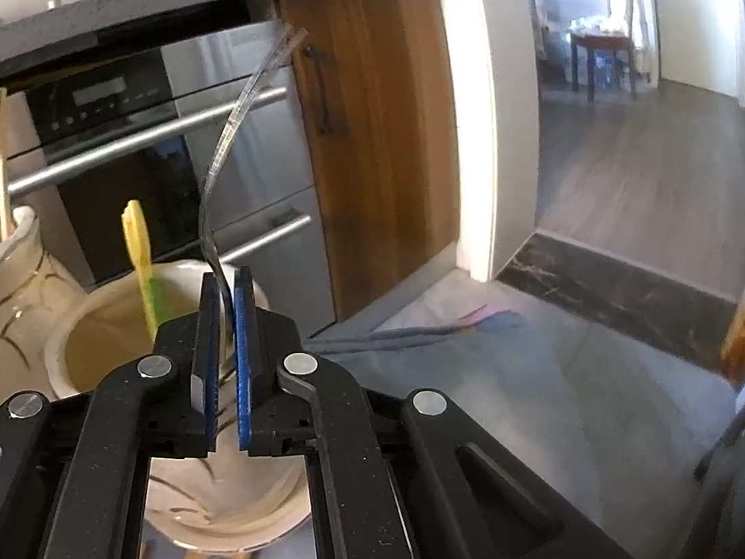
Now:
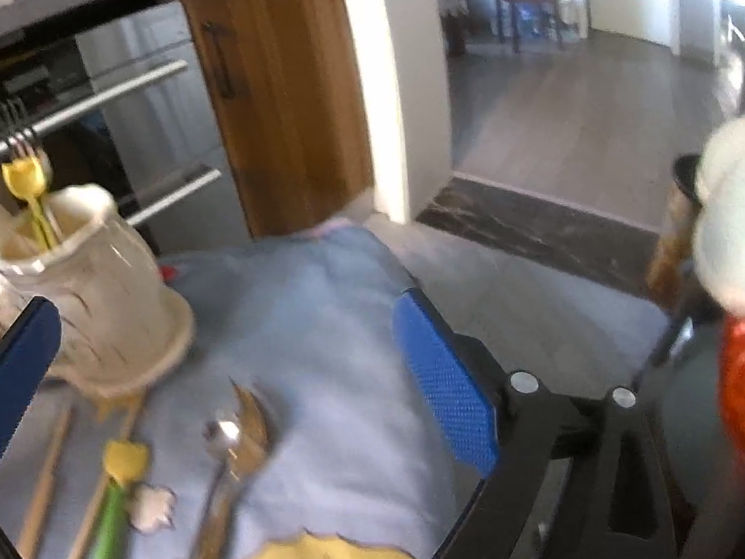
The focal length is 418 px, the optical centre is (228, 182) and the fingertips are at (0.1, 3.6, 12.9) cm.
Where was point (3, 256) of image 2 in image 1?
[67, 362]
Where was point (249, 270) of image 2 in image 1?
[397, 371]
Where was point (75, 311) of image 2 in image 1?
[189, 476]
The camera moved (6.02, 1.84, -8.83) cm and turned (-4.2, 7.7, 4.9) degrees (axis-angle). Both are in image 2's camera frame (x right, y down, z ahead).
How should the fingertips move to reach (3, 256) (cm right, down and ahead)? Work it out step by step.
Same point in image 1: (67, 362)
Lens distortion: too large to triangulate
Estimated depth ≈ 21.1 cm
Right of the camera ≈ -12.9 cm
Down from the camera ≈ 4.2 cm
From the fingertips = (right, down, depth) - fingertips = (-12.9, 4.2, 21.1) - (0.1, 3.6, 12.9) = (-13.0, 0.6, 8.2) cm
Between the fingers? no
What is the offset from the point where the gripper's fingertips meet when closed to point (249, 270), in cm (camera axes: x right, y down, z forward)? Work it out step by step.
Same point in image 1: (397, 371)
Lens distortion: too large to triangulate
Estimated depth ≈ 31.5 cm
Right of the camera = (x - centre x) · depth / focal length = (249 - 228) · 31.5 / 418 = 1.6 cm
Down from the camera = (y - centre y) · depth / focal length = (270 - 182) · 31.5 / 418 = 6.6 cm
From the fingertips = (right, down, depth) - fingertips = (1.6, 6.6, 31.5) - (0.1, 3.6, 12.9) = (1.5, 3.0, 18.6) cm
Between the fingers? no
